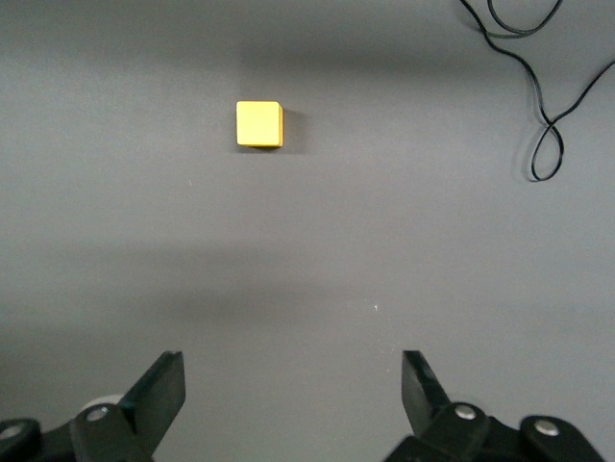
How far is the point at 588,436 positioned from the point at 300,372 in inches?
17.74

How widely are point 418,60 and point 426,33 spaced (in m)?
0.033

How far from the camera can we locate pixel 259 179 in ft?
1.648

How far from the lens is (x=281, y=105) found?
484 mm

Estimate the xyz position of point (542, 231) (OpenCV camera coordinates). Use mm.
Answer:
(318, -1, 506)

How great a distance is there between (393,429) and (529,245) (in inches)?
13.37

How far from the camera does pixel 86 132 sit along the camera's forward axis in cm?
49.6

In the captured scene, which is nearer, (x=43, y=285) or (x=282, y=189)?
(x=282, y=189)

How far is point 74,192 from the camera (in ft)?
1.681

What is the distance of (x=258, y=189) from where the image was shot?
50.5cm

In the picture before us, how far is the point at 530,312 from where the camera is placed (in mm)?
528

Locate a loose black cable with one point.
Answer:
(551, 123)

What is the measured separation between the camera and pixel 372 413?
1.852 ft

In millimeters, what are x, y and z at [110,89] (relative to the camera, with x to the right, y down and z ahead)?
(-262, -189, 485)

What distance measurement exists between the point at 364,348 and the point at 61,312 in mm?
451

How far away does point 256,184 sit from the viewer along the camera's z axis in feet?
1.652

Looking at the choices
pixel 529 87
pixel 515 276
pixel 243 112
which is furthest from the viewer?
pixel 515 276

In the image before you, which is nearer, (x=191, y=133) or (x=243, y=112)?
(x=243, y=112)
